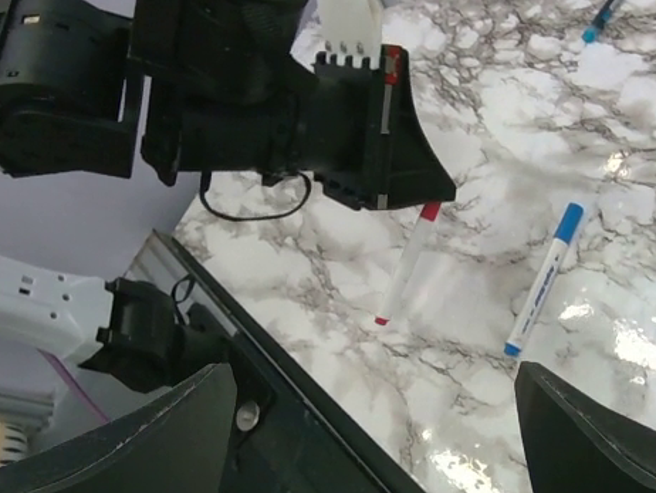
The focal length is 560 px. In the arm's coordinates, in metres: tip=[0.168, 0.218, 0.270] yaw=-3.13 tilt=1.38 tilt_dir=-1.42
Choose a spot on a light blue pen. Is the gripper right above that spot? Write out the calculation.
Light blue pen: pixel (571, 219)
Going straight down, the gripper lands at: (622, 490)
Gap right in the picture ≈ 0.001 m
Gap up in the picture ≈ 0.191 m
Picture right, in the arm's axes = (cos(yaw), sin(yaw)) = (cos(-3.13), sin(-3.13)) = (-1.000, -0.012)
Picture up, in the arm's axes = (-sin(yaw), cos(yaw)) = (0.012, -1.000)
Move = gap right · picture right + gap up · picture up = 0.001 · (-1.000, -0.012) + 0.191 · (0.012, -1.000) = (0.001, -0.191) m
Target = tip + move = (0.168, 0.218) + (0.001, -0.191) = (0.169, 0.027) m
Distance to move = √(0.001² + (-0.191)²) = 0.191 m
Lined up (within 0.02 m)? 0.191 ≥ 0.02, so no
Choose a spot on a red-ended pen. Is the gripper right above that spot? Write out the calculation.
Red-ended pen: pixel (423, 230)
Going straight down, the gripper lands at: (622, 490)
Gap right in the picture ≈ -0.106 m
Gap up in the picture ≈ 0.202 m
Picture right, in the arm's axes = (cos(yaw), sin(yaw)) = (cos(-3.13), sin(-3.13)) = (-1.000, -0.012)
Picture up, in the arm's axes = (-sin(yaw), cos(yaw)) = (0.012, -1.000)
Move = gap right · picture right + gap up · picture up = -0.106 · (-1.000, -0.012) + 0.202 · (0.012, -1.000) = (0.108, -0.201) m
Target = tip + move = (0.168, 0.218) + (0.108, -0.201) = (0.276, 0.017) m
Distance to move = √(0.108² + (-0.201)²) = 0.228 m
Lined up (within 0.02 m)? 0.228 ≥ 0.02, so no
